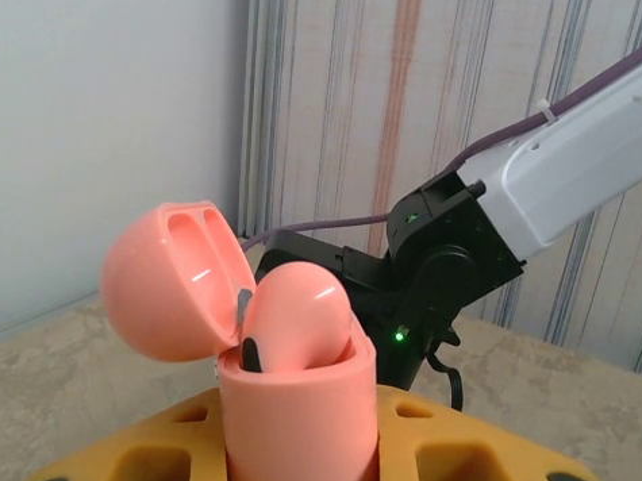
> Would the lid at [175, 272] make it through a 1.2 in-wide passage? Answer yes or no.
Yes.
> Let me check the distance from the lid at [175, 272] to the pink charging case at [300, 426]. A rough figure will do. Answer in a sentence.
The estimated distance from the pink charging case at [300, 426] to the lid at [175, 272] is 1 in.
